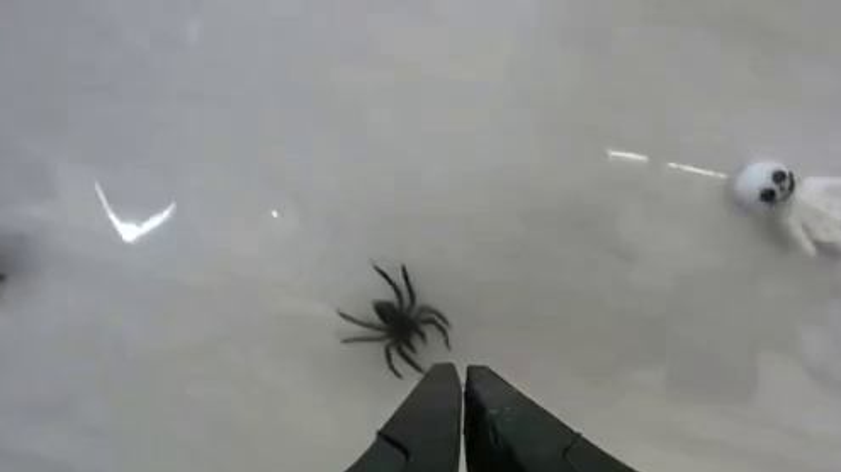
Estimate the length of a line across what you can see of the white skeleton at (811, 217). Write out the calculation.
Real size: about 1.9 cm
Edge pixels: (804, 252), (820, 177)
Size in the image = sqrt((820 - 804)^2 + (252 - 177)^2) = 77 px
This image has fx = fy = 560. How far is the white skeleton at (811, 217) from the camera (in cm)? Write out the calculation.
Distance = focal length * real size / size in the image = 560 * 1.9 / 77 = 13.8 cm
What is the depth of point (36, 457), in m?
0.211
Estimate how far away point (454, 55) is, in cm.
15.5
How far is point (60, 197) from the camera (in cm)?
19.2
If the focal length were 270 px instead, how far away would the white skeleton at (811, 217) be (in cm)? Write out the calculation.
Distance = focal length * real size / size in the image = 270 * 1.9 / 77 = 6.7 cm
